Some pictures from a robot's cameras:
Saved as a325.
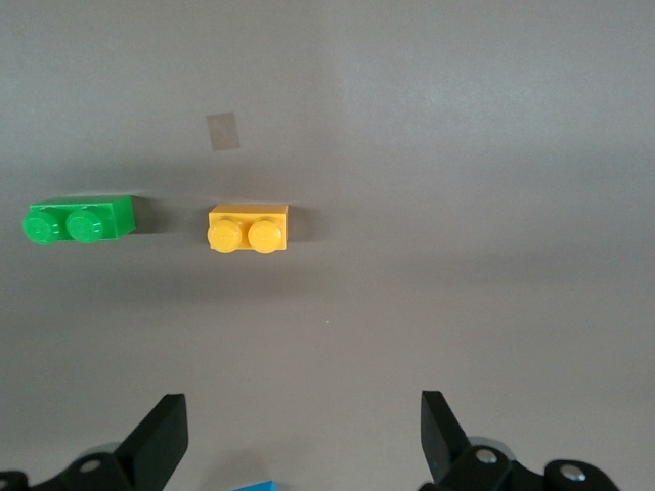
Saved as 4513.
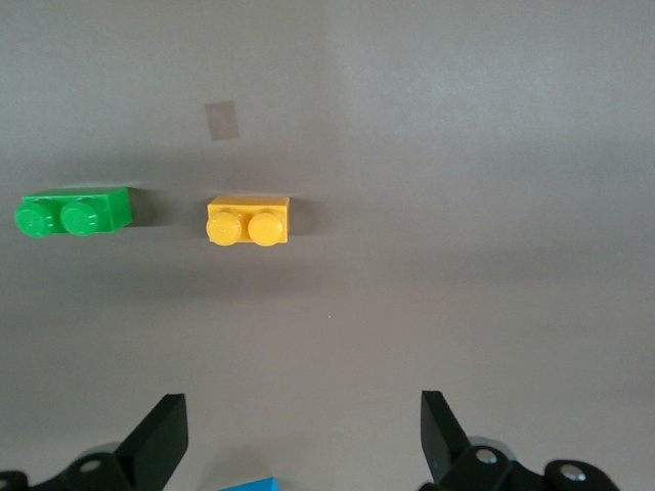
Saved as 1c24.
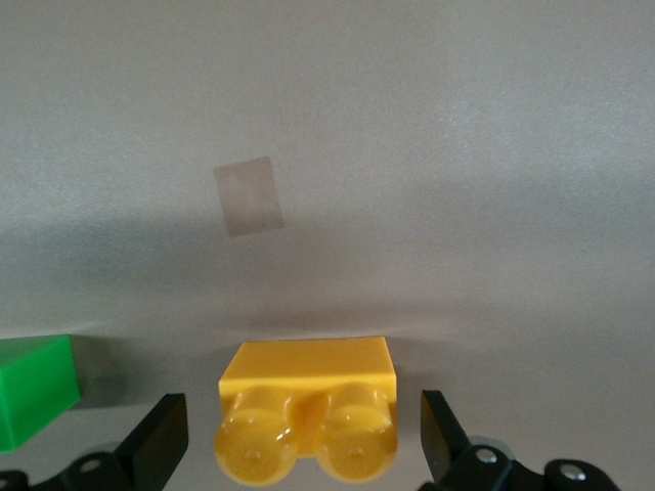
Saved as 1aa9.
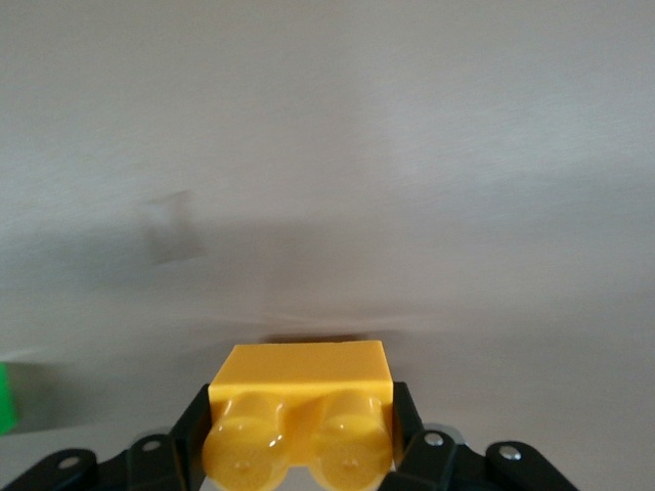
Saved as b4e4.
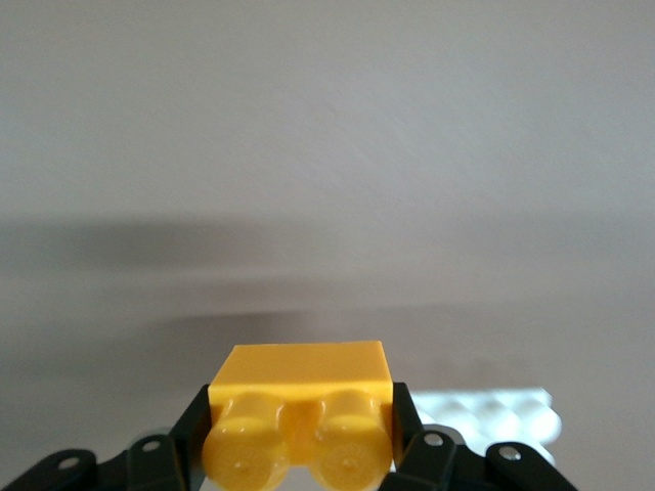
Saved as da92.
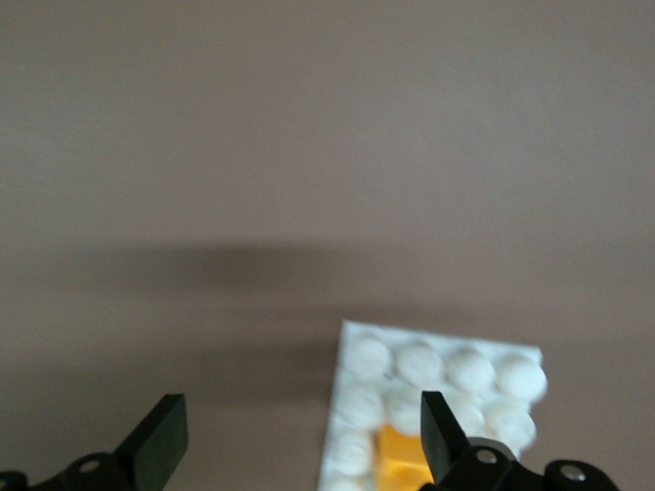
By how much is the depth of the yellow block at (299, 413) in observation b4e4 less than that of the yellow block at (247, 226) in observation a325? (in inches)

7.6

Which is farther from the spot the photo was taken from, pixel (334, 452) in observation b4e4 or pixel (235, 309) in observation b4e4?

pixel (235, 309) in observation b4e4

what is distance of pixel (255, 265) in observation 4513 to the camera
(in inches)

14.4

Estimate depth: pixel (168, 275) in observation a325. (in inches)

14.6

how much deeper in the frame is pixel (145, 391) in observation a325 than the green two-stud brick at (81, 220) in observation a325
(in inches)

4.2

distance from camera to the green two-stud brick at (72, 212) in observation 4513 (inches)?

11.3

